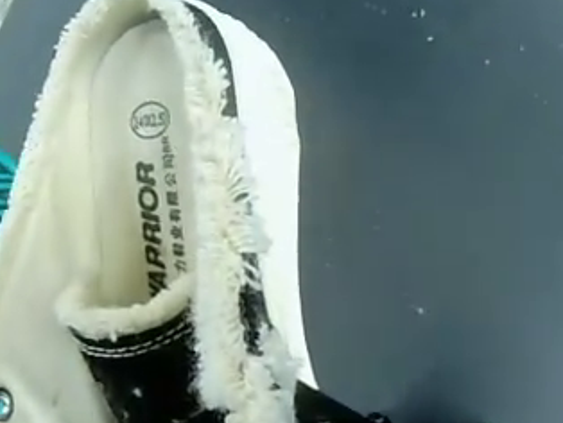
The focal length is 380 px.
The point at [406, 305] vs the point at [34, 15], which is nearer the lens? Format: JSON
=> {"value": "point at [406, 305]"}
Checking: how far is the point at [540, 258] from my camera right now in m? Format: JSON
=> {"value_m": 0.248}
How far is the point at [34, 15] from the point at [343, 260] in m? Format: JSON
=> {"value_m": 0.502}
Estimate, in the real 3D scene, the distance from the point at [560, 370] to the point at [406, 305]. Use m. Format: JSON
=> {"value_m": 0.161}
